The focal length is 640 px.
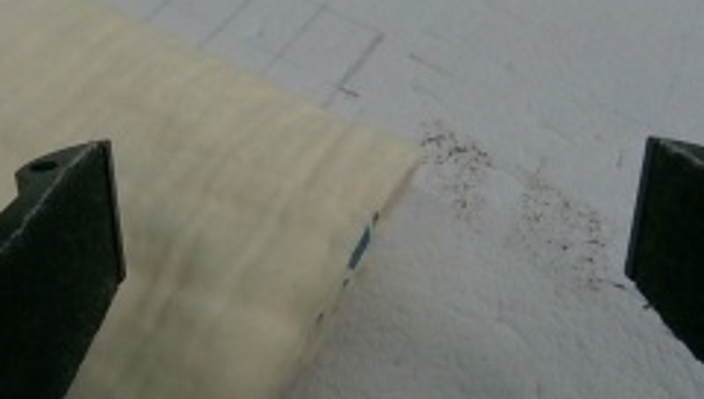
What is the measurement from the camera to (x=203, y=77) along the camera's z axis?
0.540ft

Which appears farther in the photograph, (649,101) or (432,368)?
(649,101)

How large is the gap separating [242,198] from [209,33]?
0.055 metres

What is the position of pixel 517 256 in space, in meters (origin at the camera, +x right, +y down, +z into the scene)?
(0.037, 0.012, 0.147)

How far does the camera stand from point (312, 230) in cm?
14.5

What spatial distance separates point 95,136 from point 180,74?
2.8 cm

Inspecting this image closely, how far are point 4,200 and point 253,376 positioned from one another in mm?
65

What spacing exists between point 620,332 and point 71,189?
0.112 meters

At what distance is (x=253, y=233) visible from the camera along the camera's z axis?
0.143 m

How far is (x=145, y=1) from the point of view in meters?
0.177

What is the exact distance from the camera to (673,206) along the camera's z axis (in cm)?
9.3

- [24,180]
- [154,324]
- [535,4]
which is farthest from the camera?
[535,4]

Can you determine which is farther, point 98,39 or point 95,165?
point 98,39

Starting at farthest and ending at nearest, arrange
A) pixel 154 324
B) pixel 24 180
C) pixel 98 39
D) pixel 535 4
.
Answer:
1. pixel 535 4
2. pixel 98 39
3. pixel 154 324
4. pixel 24 180

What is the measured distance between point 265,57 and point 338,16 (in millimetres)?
27

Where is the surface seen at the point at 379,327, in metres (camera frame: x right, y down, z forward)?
(0.005, 0.026, 0.135)

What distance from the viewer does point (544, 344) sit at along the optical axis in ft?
0.448

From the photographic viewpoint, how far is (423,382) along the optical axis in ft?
0.426

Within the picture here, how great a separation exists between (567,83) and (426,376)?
9.1 cm

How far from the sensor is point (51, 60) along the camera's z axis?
163 millimetres

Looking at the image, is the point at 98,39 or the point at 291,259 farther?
the point at 98,39

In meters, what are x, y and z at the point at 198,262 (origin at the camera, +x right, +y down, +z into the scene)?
(-0.033, 0.014, 0.138)

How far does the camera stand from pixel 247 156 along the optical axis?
0.153 meters
